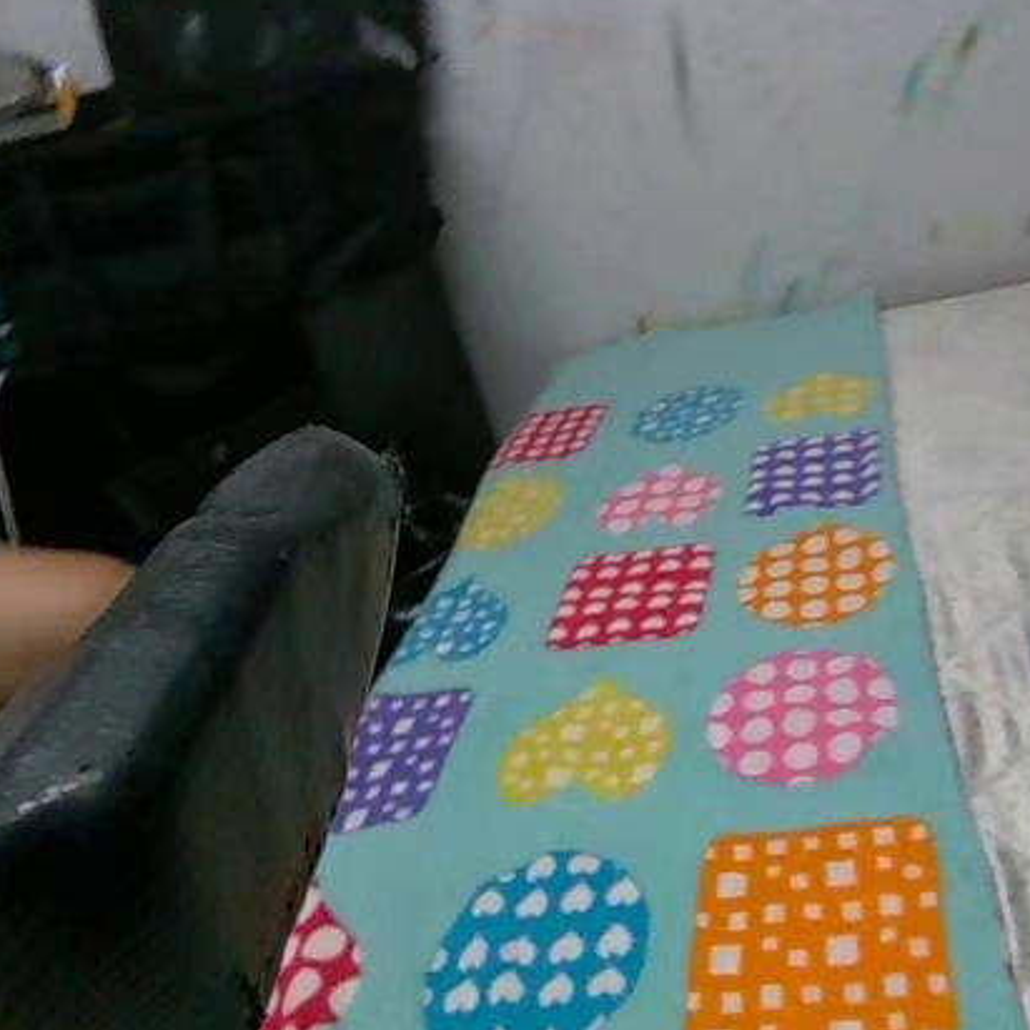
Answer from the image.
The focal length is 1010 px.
the yellow heart at pixel (602, 740) width, estimated:
116 millimeters
the teal cloth at pixel (397, 883) depth (from camera):
633 millimeters
